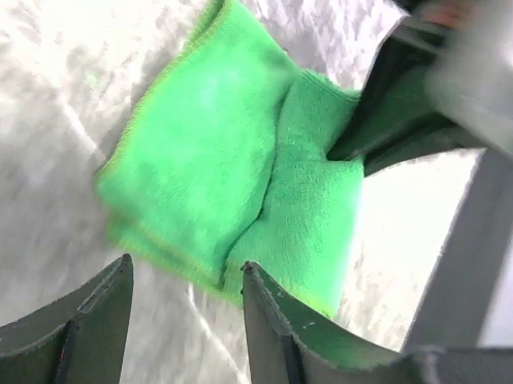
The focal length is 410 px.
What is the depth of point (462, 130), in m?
0.167
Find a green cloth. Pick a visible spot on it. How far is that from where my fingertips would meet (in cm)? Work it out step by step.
Where the fingertips would meet: pixel (187, 269), depth: about 14.9 cm
Green cloth: pixel (220, 180), depth: about 23.3 cm
Ahead = object depth - fingertip depth = 23.3 - 14.9 = 8.4 cm
Right of the fingertips: about 1.5 cm
Down from the fingertips: about -4.1 cm
Straight-line distance = sqrt(ahead^2 + right^2 + down^2) = sqrt(8.4^2 + 1.5^2 + (-4.1)^2) = 9.5 cm
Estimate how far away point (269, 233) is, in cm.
22.6
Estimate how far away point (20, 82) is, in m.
0.184
